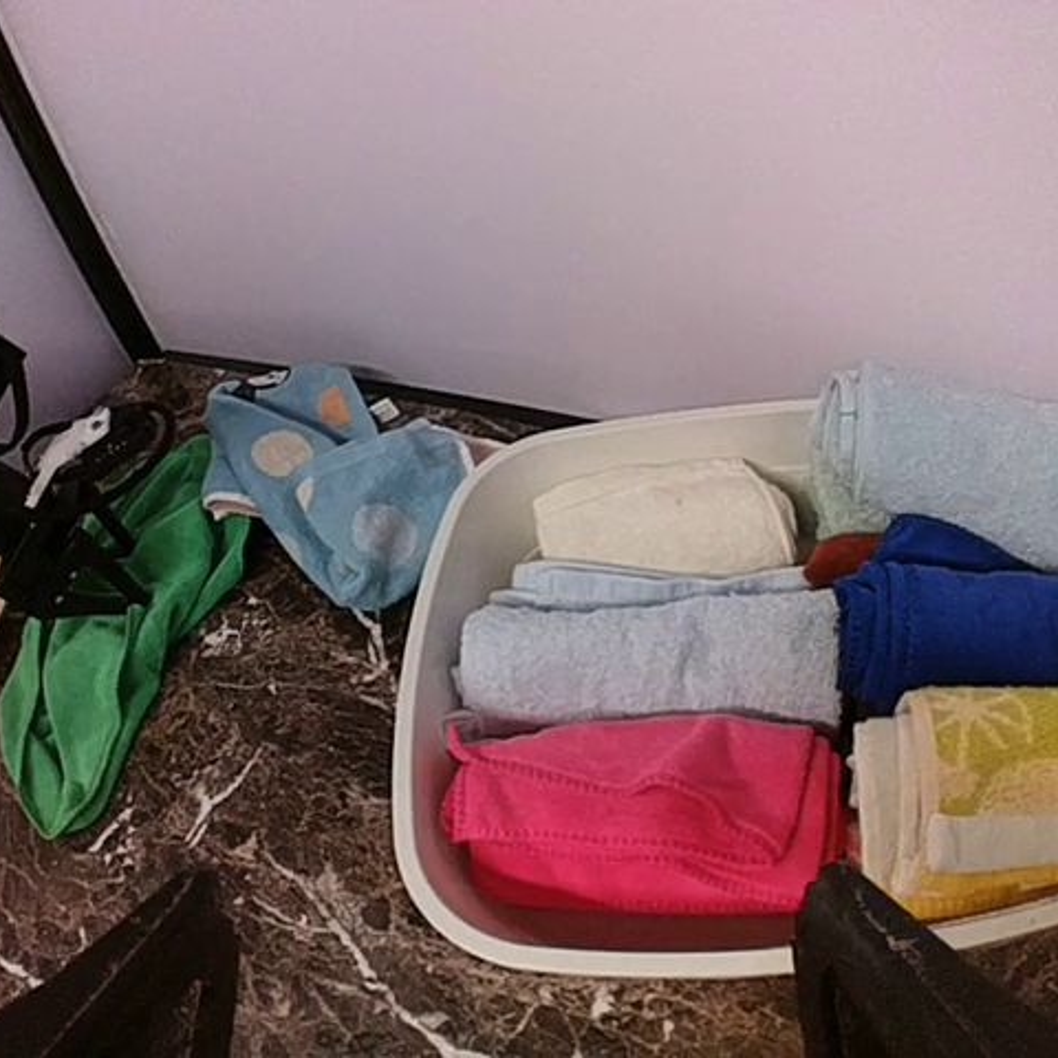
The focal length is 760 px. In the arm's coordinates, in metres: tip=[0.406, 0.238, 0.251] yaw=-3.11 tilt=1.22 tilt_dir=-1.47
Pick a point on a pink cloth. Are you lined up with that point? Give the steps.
Pink cloth: pixel (662, 814)
Where the gripper would land if it went straight down: (623, 1046)
Gap right in the image ≈ 0.025 m
Gap up in the image ≈ 0.081 m
Image right, in the arm's axes = (cos(yaw), sin(yaw)) = (cos(-3.11), sin(-3.11)) = (-1.000, -0.032)
Image up, in the arm's axes = (-sin(yaw), cos(yaw)) = (0.032, -1.000)
Move = gap right × image right + gap up × image up = 0.025 × (-1.000, -0.032) + 0.081 × (0.032, -1.000) = (-0.022, -0.082) m
New position = tip + move = (0.406, 0.238) + (-0.022, -0.082) = (0.384, 0.156) m
Length of the move = √((-0.022)² + (-0.082)²) = 0.085 m
Lined up (within 0.02 m)? 0.085 ≥ 0.02, so no
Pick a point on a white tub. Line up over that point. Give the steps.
White tub: pixel (486, 534)
Where the gripper would land if it went straight down: (623, 1046)
Gap right in the image ≈ -0.047 m
Gap up in the image ≈ 0.243 m
Image right, in the arm's axes = (cos(yaw), sin(yaw)) = (cos(-3.11), sin(-3.11)) = (-1.000, -0.032)
Image up, in the arm's axes = (-sin(yaw), cos(yaw)) = (0.032, -1.000)
Move = gap right × image right + gap up × image up = -0.047 × (-1.000, -0.032) + 0.243 × (0.032, -1.000) = (0.055, -0.241) m
New position = tip + move = (0.406, 0.238) + (0.055, -0.241) = (0.461, -0.003) m
Length of the move = √(0.055² + (-0.241)²) = 0.247 m
Lined up before the move (within 0.02 m)? 0.247 ≥ 0.02, so no
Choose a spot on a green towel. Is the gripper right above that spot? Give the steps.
Green towel: pixel (84, 682)
Where the gripper would land if it went straight down: (623, 1046)
Gap right in the image ≈ -0.322 m
Gap up in the image ≈ 0.199 m
Image right, in the arm's axes = (cos(yaw), sin(yaw)) = (cos(-3.11), sin(-3.11)) = (-1.000, -0.032)
Image up, in the arm's axes = (-sin(yaw), cos(yaw)) = (0.032, -1.000)
Move = gap right × image right + gap up × image up = -0.322 × (-1.000, -0.032) + 0.199 × (0.032, -1.000) = (0.328, -0.189) m
New position = tip + move = (0.406, 0.238) + (0.328, -0.189) = (0.734, 0.049) m
Length of the move = √(0.328² + (-0.189)²) = 0.379 m
Lined up (within 0.02 m)? 0.379 ≥ 0.02, so no
